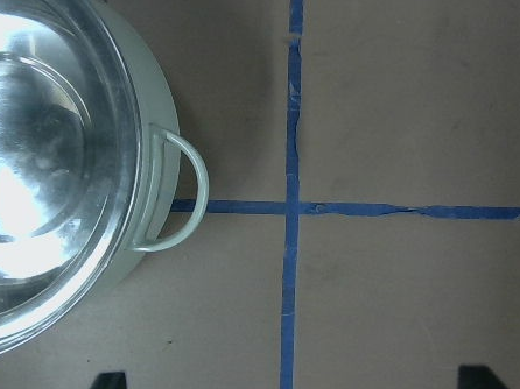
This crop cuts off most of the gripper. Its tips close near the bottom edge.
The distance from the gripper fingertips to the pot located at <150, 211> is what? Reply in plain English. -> Around 18.6 cm to the pot located at <150, 211>.
